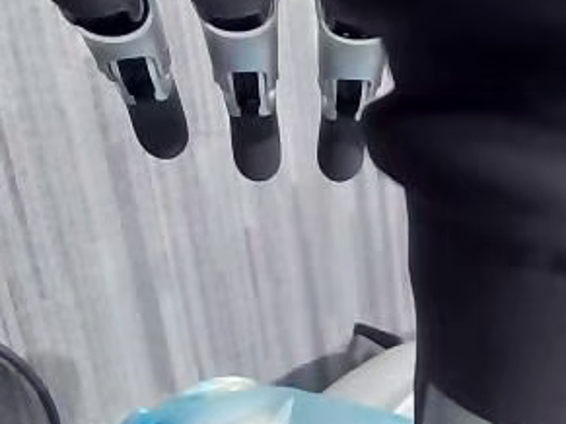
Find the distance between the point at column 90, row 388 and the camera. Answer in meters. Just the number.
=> 0.692
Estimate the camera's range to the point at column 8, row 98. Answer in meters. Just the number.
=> 0.625
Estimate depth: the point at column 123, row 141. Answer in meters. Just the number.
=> 0.715
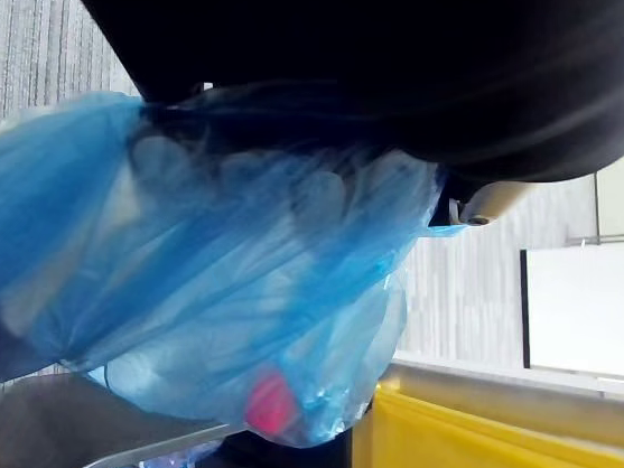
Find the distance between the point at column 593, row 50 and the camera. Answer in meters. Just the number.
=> 0.046
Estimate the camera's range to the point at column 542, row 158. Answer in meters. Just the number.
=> 0.065
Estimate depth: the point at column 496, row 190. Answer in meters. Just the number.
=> 0.083
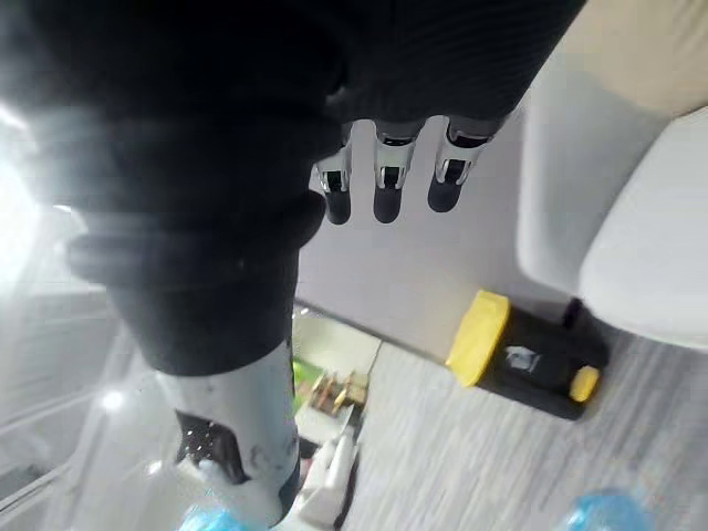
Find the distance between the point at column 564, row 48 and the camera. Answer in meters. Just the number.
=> 0.673
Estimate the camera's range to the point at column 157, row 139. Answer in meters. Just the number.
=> 0.039
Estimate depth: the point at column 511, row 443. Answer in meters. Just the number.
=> 1.493
